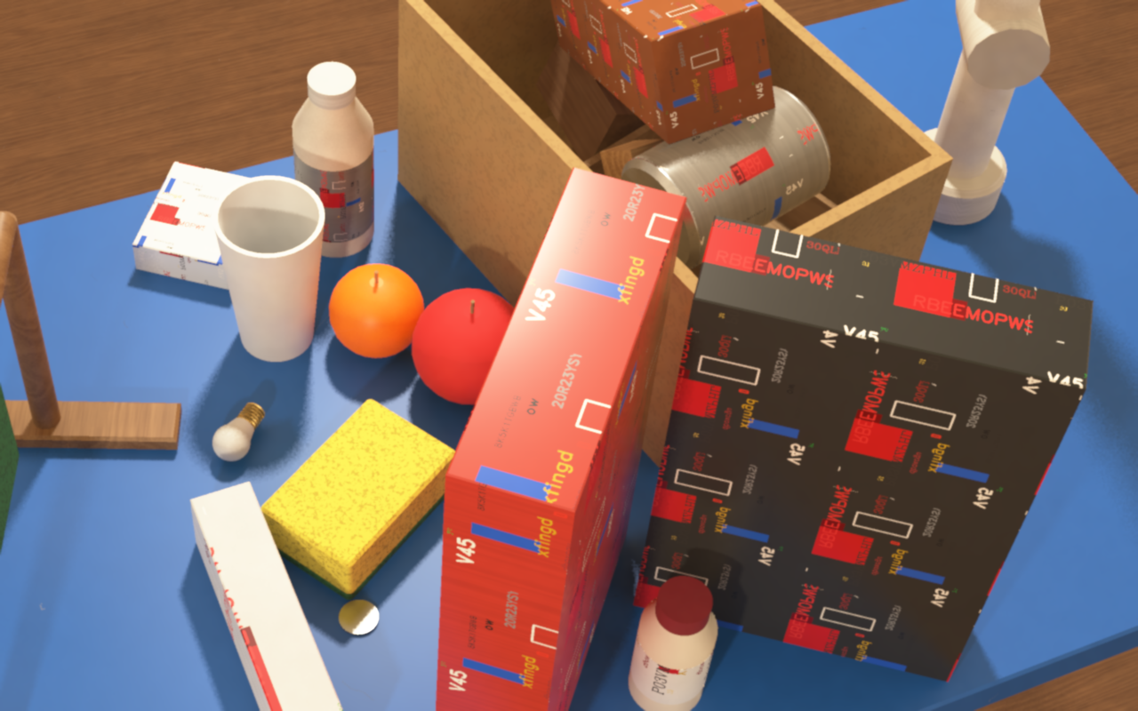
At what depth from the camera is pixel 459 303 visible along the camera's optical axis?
118.2 centimetres

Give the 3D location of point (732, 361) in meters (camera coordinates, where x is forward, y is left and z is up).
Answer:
(0.941, -0.081, -0.003)

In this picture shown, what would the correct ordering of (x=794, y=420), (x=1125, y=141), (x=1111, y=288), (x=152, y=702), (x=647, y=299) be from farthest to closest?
(x=1125, y=141) → (x=1111, y=288) → (x=152, y=702) → (x=794, y=420) → (x=647, y=299)

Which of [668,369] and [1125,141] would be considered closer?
[668,369]

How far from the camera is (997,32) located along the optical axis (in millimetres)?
1211

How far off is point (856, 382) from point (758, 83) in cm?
25.9

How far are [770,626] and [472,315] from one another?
262 mm

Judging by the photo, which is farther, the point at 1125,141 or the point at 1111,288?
the point at 1125,141

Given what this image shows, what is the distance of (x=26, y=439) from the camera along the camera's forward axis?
1163mm

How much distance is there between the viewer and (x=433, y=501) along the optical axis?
115.5 cm

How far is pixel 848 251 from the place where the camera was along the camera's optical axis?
36.95 inches

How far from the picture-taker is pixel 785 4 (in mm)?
2625

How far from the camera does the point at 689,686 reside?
41.93 inches

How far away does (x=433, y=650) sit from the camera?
3.625 feet

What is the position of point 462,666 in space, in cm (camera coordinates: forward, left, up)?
(93.9, 5.2, -15.3)

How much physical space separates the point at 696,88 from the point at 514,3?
21.0 centimetres

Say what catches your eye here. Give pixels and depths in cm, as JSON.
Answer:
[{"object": "box", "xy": [555, 451], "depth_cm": 82.8}, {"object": "bottle", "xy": [337, 157], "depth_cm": 121.2}]

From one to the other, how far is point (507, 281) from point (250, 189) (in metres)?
0.186
